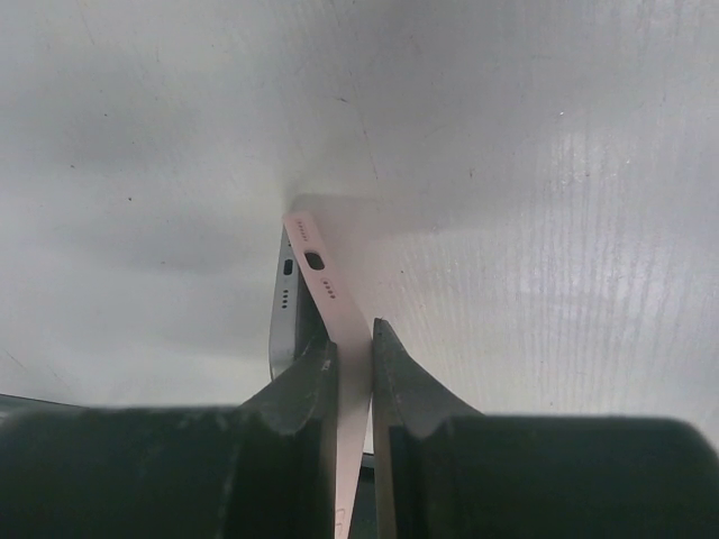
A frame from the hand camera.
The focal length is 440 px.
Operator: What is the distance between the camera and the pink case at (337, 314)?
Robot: 0.123 metres
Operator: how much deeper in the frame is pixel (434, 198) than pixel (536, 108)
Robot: 0.029 metres
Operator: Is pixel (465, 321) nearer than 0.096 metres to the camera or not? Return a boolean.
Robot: False
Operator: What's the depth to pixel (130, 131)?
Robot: 0.179 metres
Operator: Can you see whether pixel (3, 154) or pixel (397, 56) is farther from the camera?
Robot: Pixel (3, 154)
